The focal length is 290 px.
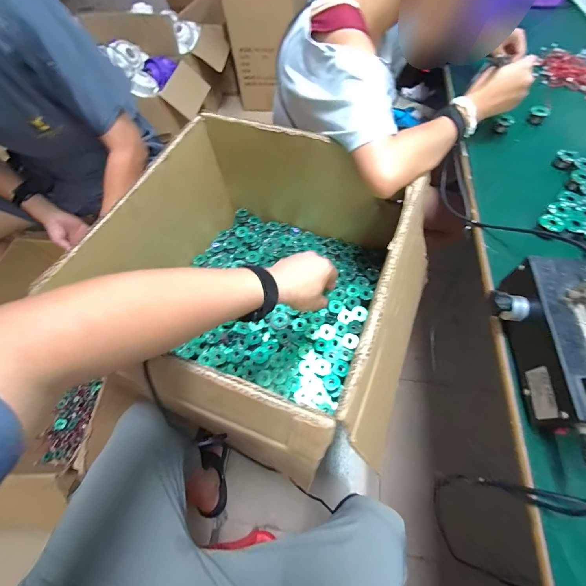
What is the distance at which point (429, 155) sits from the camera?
0.45m

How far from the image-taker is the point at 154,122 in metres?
1.50

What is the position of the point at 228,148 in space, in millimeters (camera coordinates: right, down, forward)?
(-144, -319, 644)

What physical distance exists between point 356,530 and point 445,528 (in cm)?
49.0

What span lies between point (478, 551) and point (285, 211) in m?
0.95

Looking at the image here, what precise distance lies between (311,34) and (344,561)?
0.85 m

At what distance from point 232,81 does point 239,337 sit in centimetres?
208.3

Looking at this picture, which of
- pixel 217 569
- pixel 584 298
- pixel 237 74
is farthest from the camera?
pixel 237 74

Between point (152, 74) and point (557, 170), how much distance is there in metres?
1.81

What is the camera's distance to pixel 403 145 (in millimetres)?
447

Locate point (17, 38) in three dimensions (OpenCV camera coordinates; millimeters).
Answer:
(-476, -440, 508)

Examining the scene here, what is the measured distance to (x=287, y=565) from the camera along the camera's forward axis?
0.43 metres

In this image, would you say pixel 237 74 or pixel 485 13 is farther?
pixel 237 74

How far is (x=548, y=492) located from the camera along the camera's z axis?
0.927ft

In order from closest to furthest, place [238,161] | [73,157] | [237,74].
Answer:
[238,161] < [73,157] < [237,74]

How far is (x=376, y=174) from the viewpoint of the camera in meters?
0.46

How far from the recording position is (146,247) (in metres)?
0.57

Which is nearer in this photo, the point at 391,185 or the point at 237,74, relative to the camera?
the point at 391,185

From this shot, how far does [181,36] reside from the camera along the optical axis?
168.0cm

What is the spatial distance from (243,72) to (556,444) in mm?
2372

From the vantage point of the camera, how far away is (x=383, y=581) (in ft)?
1.41

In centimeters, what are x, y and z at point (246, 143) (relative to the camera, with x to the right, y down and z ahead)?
(-9.6, -31.3, 60.7)

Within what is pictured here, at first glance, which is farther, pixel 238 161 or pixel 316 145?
pixel 238 161
